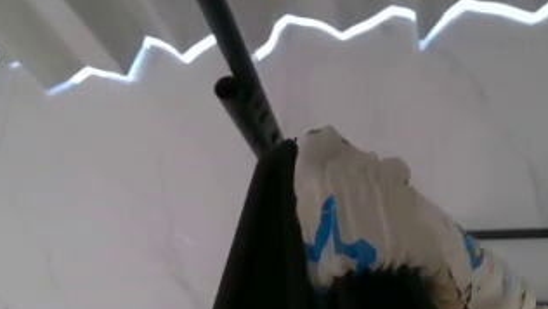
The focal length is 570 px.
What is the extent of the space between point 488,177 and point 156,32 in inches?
32.32

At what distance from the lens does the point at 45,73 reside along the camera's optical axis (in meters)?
1.469

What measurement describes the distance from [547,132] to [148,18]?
910 millimetres

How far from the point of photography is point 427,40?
4.307 ft

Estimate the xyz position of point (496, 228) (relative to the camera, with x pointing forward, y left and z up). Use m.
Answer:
(1.122, -0.440, -0.147)

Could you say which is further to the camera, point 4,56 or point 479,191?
point 4,56

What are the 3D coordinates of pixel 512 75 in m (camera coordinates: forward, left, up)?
(1.241, -0.516, 0.170)

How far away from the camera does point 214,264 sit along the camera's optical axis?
1.204 metres

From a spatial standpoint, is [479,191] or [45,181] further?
[45,181]

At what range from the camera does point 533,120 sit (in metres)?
1.192

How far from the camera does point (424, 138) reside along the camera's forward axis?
122.8 cm

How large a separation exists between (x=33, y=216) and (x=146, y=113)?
1.220 feet

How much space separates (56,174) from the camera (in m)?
1.386

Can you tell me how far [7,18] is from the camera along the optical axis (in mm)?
1293

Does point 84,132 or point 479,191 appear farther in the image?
point 84,132

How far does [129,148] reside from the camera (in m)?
1.369

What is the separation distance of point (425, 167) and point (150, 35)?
738 millimetres

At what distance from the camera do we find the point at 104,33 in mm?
1351

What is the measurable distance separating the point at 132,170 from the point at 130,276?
10.09 inches

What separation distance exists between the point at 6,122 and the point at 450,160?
1122 mm

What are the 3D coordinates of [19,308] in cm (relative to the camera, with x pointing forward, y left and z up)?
(126.8, 58.4, -35.5)
